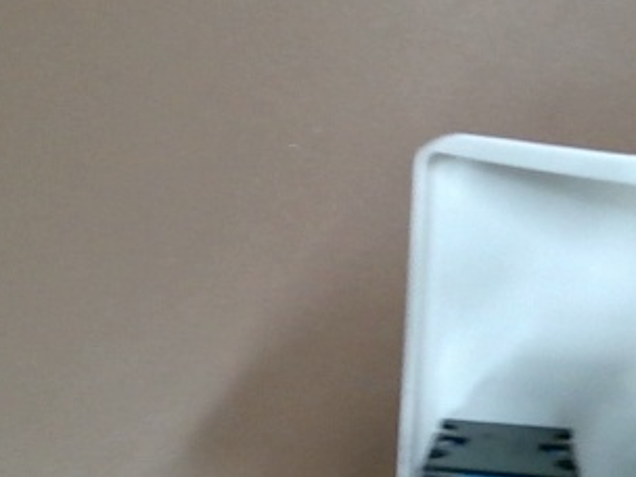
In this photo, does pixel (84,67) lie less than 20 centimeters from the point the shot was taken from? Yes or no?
No
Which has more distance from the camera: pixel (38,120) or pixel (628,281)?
pixel (38,120)
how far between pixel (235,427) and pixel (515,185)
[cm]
23.2
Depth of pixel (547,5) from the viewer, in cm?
30.6
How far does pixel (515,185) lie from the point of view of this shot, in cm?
18.7
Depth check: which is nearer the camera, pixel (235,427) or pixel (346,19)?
pixel (346,19)
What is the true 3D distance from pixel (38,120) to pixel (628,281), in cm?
27.5
